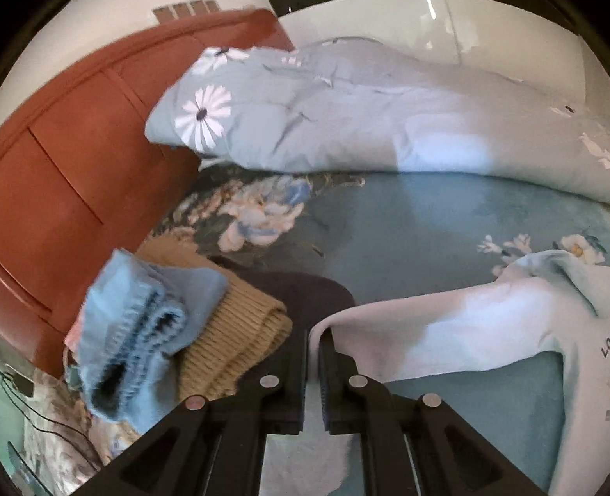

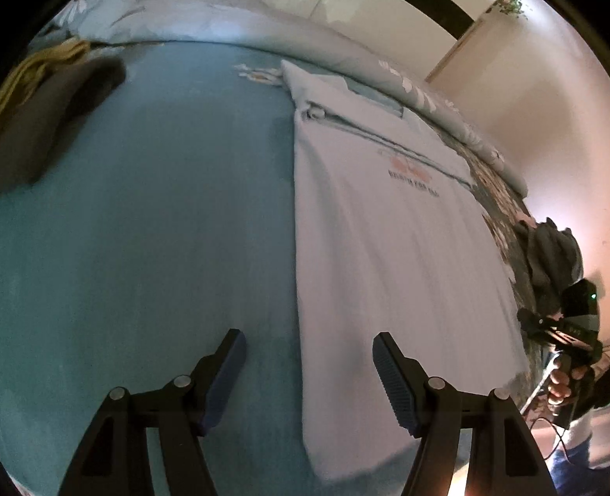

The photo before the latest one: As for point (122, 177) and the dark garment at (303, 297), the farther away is point (122, 177).
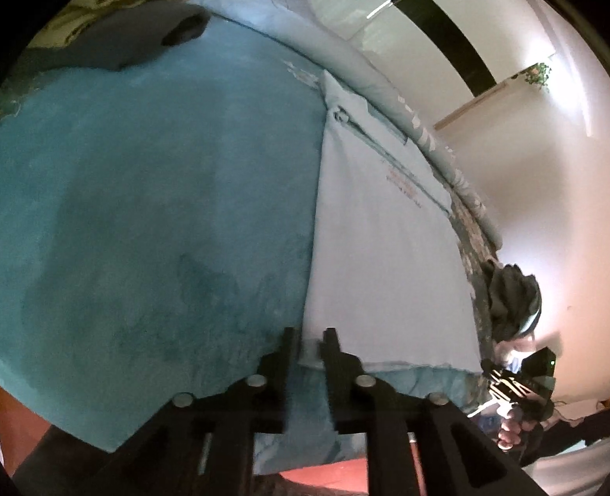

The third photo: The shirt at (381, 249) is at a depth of 214 millimeters.
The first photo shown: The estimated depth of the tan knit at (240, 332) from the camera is 160 millimeters.
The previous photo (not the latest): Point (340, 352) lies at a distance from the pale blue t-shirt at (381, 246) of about 92 millimeters.
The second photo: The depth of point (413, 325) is 156 millimeters.
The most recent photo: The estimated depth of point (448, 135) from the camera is 2555 millimeters.
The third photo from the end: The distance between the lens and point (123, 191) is 477 millimeters.
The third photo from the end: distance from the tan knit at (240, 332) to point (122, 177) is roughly 578 millimeters
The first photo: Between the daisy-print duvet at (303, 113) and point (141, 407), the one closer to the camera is point (141, 407).
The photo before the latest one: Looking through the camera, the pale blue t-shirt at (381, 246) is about 182 millimeters away.
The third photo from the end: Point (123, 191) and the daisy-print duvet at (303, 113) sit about 482 millimeters from each other.
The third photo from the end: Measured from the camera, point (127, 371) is 105 millimeters away.
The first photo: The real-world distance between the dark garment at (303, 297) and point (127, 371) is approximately 160 millimeters.
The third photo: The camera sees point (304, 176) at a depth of 201 millimeters.
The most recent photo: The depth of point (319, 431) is 110 millimeters.
